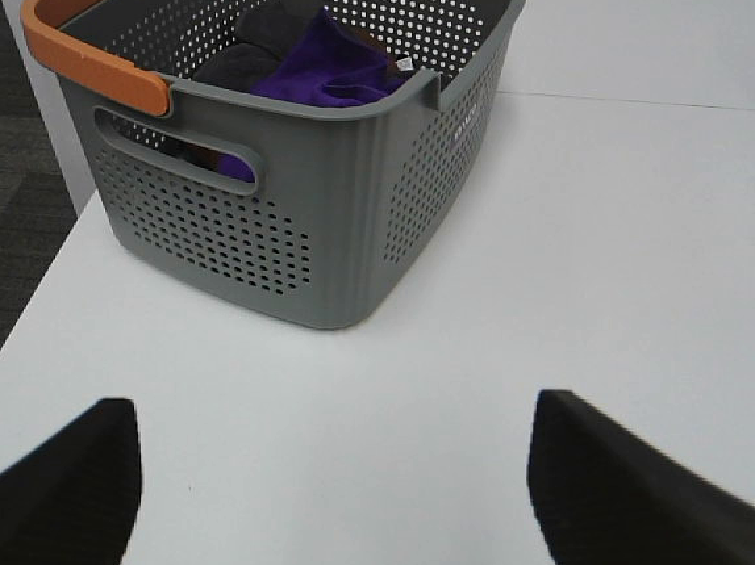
[request] Quick one: depth of the grey perforated basket near <308, 233> in inches?
[reply] 15.4 inches
[request] The orange handle near <97, 70>: still ahead of the fingertips after they advance 17 inches in the direction they face? Reply YES or NO.
[reply] NO
[request] Say whether I should move up or down, in my camera's view, to point at the orange handle near <97, 70>.
[reply] up
